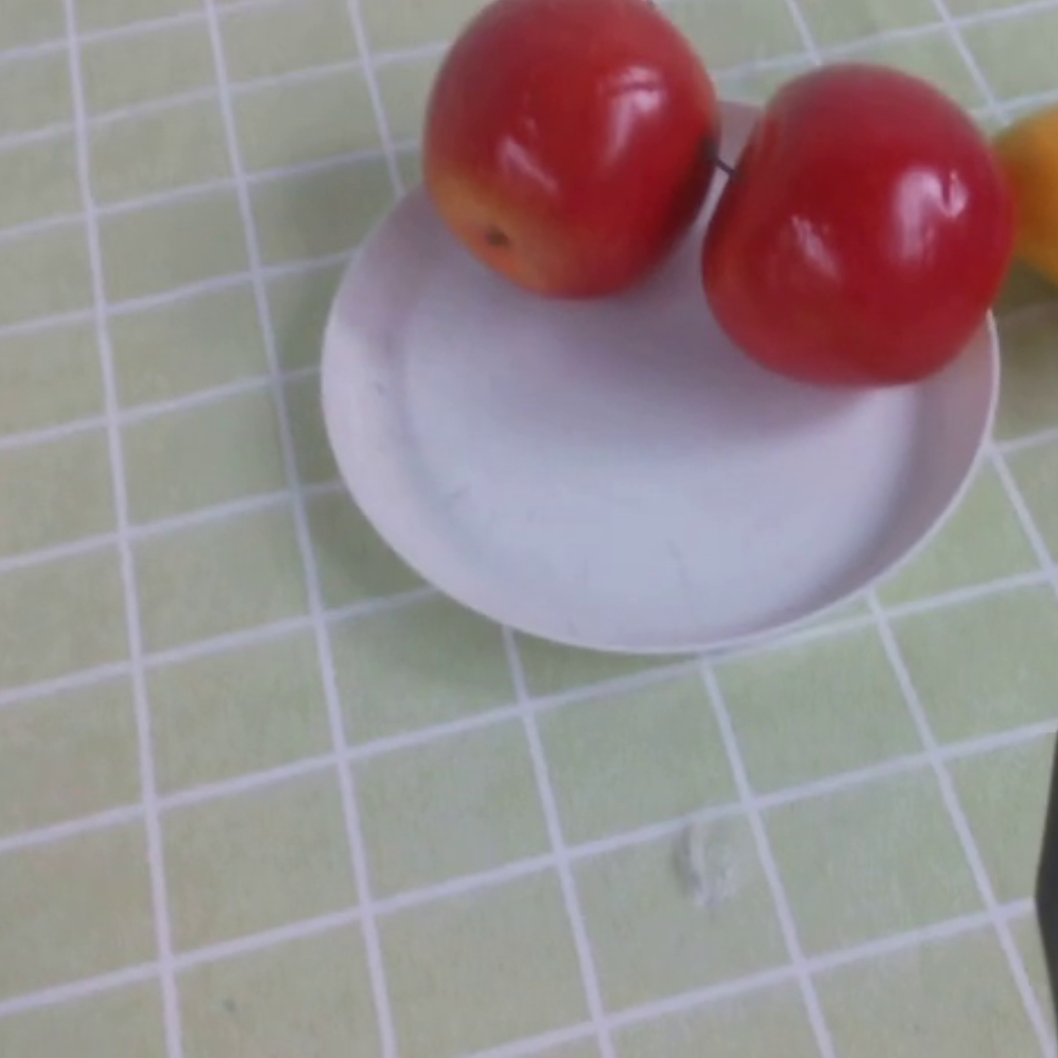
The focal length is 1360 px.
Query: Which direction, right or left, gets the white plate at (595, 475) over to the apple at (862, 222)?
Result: right
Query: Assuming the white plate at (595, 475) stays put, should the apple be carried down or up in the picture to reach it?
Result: down
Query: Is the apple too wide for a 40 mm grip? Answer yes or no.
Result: yes
